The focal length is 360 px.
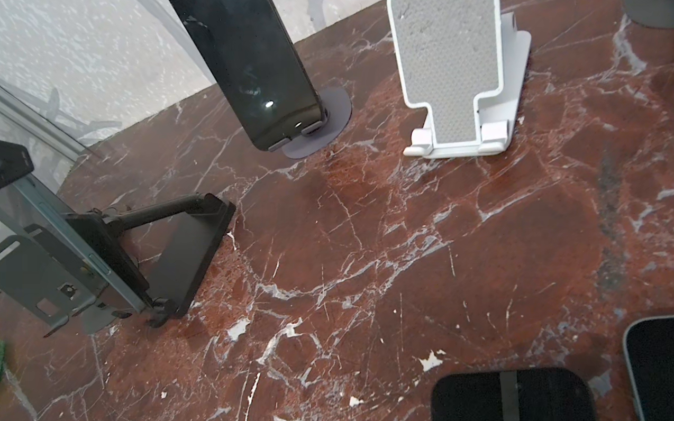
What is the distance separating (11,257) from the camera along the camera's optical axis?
33.7 centimetres

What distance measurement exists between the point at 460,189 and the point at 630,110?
0.348 ft

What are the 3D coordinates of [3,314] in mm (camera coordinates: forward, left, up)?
(529, 465, -141)

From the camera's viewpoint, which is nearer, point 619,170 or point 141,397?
point 619,170

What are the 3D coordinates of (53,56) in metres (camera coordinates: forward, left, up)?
(0.645, 0.451, 0.226)

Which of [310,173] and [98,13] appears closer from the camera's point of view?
[310,173]

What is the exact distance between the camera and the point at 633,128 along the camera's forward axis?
20.0 cm

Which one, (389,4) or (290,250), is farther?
(290,250)

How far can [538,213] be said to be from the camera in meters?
0.202

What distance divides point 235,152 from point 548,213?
1.104ft

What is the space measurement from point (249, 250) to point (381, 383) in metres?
0.173

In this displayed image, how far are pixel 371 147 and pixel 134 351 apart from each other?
0.896 ft

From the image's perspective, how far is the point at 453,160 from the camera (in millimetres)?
257

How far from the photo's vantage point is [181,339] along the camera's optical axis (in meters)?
0.305

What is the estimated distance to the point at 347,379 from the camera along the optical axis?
20.7 cm

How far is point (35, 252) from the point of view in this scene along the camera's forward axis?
1.105ft

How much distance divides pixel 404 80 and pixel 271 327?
18.7 centimetres

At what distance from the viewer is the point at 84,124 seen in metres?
0.756

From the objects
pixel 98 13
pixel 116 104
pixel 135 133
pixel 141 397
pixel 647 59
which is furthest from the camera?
pixel 116 104

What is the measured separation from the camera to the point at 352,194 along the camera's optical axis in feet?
0.959

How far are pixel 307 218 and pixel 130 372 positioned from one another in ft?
0.660

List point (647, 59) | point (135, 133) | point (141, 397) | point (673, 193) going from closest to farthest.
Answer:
point (673, 193), point (647, 59), point (141, 397), point (135, 133)

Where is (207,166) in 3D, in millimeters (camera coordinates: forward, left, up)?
(449, 152, 46)
